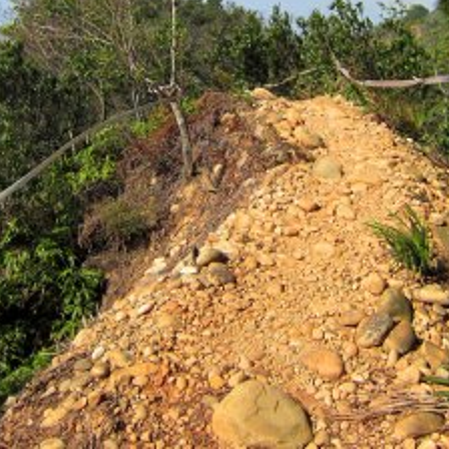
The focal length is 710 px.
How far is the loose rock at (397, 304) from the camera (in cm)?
334.2
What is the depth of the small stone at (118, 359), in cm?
322.3
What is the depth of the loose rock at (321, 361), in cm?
312.1
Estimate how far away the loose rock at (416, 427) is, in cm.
276.8
